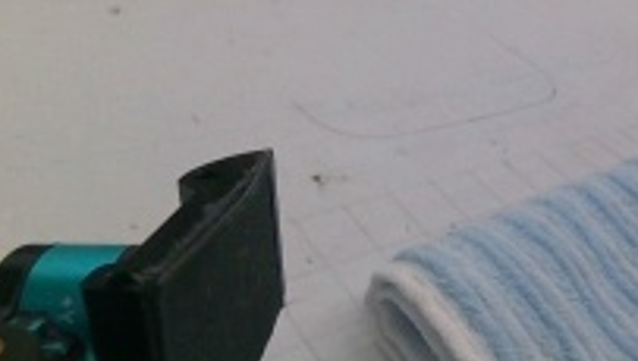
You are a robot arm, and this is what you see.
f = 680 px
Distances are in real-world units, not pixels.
Report the point-to-point distance between pixel column 297, row 92 and pixel column 372, row 224. No need to be exact.

approx. 91 mm

Estimate the distance that separates pixel column 614, row 133 and pixel column 70, row 45. No need to be exact.

approx. 249 mm

Let me check the distance from pixel column 297, row 318 to pixel column 237, row 196. No need to be exact.

approx. 118 mm

If you measured from the camera, would pixel column 297, row 318 or pixel column 614, row 133 be closer?

pixel column 297, row 318

What's the distance from my viewpoint to pixel column 237, row 196? No need to be exact.

approx. 90 mm

